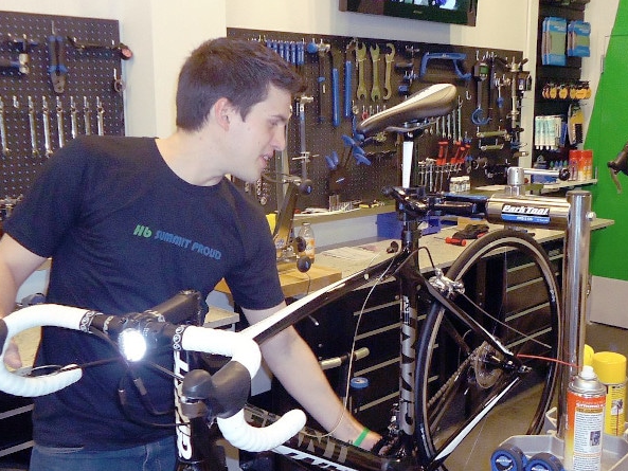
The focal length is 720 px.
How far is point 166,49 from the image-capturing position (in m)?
2.70

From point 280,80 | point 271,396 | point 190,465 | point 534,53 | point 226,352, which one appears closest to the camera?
point 226,352

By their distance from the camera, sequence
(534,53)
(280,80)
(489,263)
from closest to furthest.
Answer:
(280,80)
(489,263)
(534,53)

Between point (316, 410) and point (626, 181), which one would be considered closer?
point (316, 410)

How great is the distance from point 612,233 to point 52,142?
12.5ft

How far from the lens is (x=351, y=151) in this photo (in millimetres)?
3575

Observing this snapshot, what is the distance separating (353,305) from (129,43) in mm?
1306

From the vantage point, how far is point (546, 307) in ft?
12.4

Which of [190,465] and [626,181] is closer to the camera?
[190,465]

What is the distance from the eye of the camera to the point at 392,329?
2.96 m

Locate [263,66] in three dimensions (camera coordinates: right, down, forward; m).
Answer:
(-0.10, -0.34, 1.46)

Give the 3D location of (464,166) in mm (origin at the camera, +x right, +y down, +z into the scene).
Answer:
(872, -398, 4145)

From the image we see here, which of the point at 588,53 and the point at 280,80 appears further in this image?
the point at 588,53

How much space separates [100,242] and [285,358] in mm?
448

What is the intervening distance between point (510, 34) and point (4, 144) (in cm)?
316

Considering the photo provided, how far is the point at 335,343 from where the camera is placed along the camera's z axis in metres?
2.73

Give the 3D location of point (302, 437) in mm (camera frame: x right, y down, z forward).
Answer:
(-24, 426, 1505)

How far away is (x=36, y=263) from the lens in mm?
1472

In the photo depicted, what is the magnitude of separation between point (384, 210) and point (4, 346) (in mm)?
2902

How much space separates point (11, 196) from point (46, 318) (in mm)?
1697

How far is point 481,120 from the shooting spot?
13.9 feet

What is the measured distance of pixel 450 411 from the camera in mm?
2309

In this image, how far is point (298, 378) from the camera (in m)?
1.56
